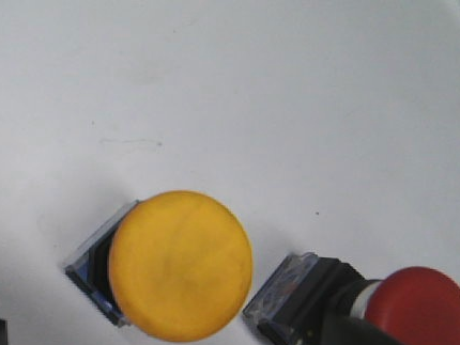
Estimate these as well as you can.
Query: If a vertical crop line were drawn between the yellow button at pixel 180,267 and the red button at pixel 417,304, which side, left or right, should you keep to retain the yellow button at pixel 180,267?
[A] right
[B] left
Result: [B]
Query: If the yellow button at pixel 180,267 were exchanged with the red button at pixel 417,304, would the yellow button at pixel 180,267 have to travel leftward in the camera's view?
[A] yes
[B] no
Result: [B]
